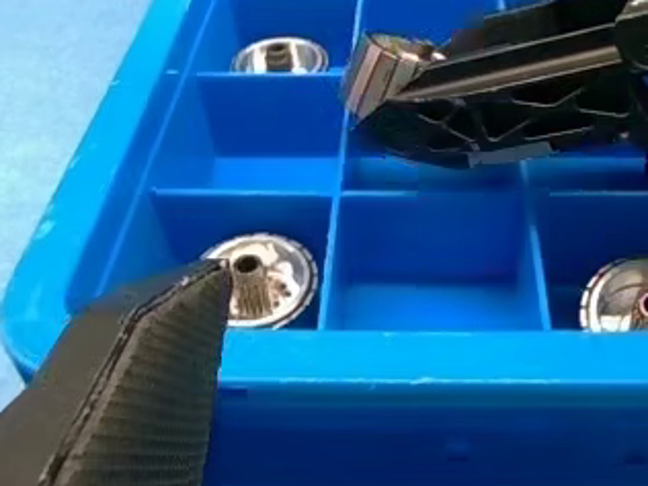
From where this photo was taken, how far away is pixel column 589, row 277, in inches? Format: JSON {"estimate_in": 8.9}
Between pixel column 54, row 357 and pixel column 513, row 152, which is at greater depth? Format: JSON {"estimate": "pixel column 513, row 152"}
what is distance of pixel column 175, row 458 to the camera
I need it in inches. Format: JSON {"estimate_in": 3.5}
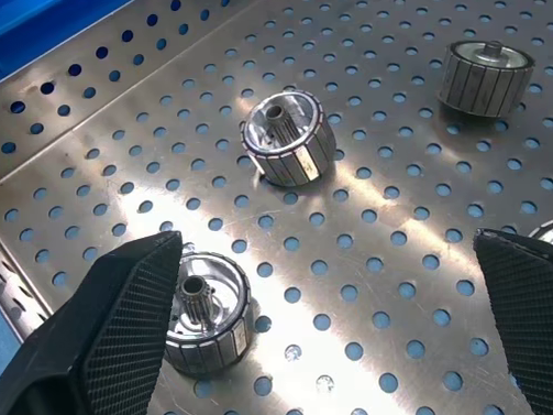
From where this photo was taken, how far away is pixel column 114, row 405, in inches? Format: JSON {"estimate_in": 2.6}
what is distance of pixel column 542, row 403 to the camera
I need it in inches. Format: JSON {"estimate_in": 3.0}
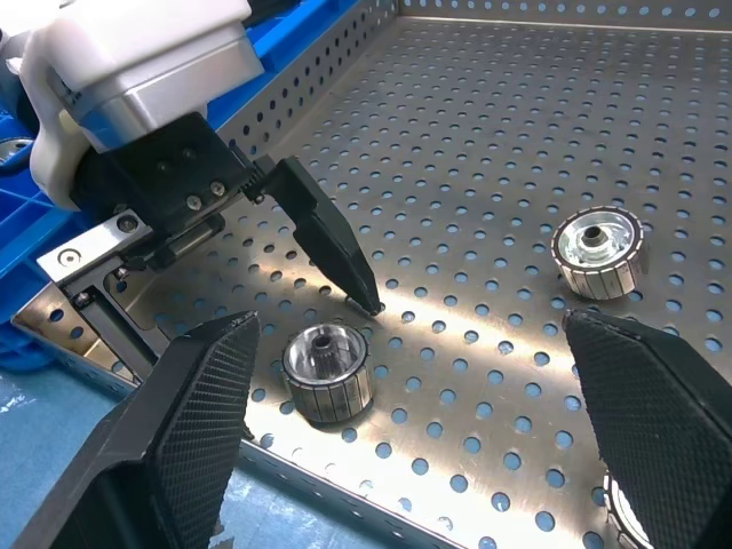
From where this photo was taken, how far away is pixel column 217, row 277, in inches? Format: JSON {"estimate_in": 10.6}
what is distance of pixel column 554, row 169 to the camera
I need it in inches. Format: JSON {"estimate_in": 11.7}
